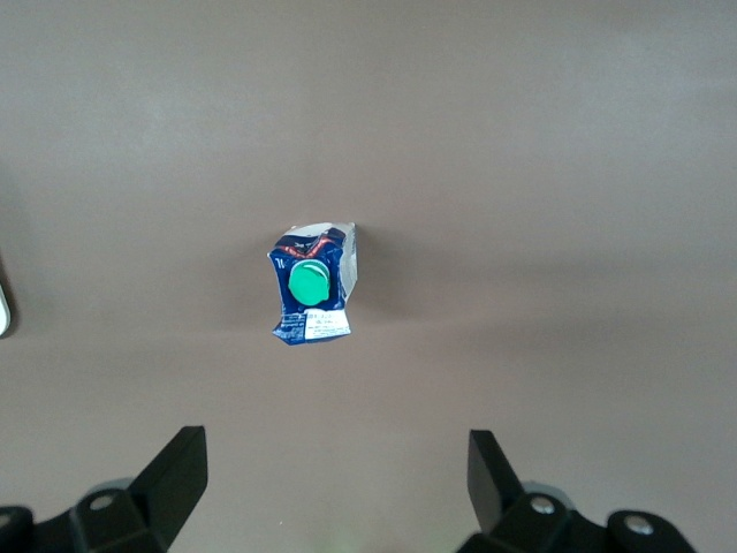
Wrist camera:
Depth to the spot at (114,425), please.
About 59.0 centimetres.
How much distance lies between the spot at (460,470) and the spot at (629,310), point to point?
About 30.6 centimetres.
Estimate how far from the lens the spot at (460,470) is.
About 60.9 centimetres.
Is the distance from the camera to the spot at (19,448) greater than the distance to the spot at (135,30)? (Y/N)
Y.
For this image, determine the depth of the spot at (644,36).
About 47.8 centimetres.
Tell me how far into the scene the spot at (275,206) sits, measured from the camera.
About 52.1 centimetres.
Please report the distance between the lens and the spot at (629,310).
About 55.3 centimetres.
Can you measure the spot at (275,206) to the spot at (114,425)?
About 37.0 centimetres.
